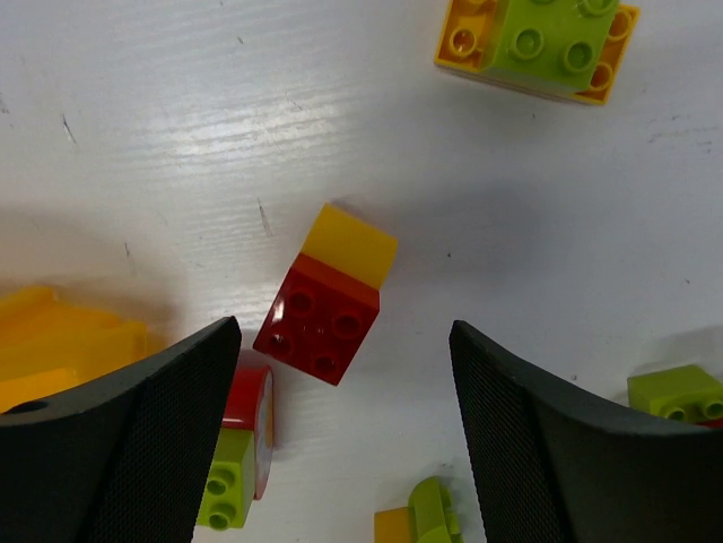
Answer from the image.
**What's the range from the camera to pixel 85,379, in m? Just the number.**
0.165

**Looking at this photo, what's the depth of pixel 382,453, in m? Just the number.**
0.225

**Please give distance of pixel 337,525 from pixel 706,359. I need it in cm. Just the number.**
20.3

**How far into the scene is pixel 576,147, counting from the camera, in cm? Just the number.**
17.7

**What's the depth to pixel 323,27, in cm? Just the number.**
16.7

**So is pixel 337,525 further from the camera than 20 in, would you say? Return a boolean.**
False

